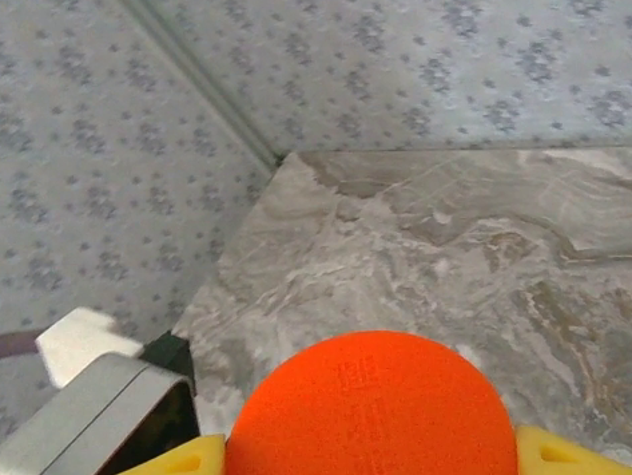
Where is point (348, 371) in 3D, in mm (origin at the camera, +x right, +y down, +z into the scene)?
(6, 24, 92)

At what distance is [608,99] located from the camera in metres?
0.493

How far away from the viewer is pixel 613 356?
38.7 centimetres

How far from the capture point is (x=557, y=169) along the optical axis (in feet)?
1.755

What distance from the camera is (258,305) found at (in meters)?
0.669

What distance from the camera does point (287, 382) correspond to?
9.2 cm

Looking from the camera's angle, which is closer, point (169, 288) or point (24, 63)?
point (24, 63)

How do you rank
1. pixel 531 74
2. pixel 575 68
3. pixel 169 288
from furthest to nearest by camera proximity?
pixel 169 288, pixel 531 74, pixel 575 68

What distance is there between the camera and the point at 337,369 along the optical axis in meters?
0.093

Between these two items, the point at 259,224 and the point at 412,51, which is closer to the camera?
the point at 412,51

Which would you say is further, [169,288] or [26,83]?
[169,288]

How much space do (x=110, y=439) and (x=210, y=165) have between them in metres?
0.762

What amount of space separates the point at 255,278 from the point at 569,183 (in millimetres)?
405

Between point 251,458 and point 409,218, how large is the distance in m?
0.547

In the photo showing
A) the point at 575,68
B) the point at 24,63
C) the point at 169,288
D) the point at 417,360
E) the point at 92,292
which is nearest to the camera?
the point at 417,360

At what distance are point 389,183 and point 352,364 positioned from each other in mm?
595

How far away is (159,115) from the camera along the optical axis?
0.780 m

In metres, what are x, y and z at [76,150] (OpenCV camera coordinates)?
(-0.306, -0.111, 0.705)

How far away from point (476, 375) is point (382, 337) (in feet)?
0.061

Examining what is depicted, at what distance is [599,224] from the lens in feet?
1.531

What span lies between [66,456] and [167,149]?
727 millimetres

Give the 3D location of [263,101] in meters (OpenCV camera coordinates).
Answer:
(-0.076, -0.204, 0.805)

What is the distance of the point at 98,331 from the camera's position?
0.150 m
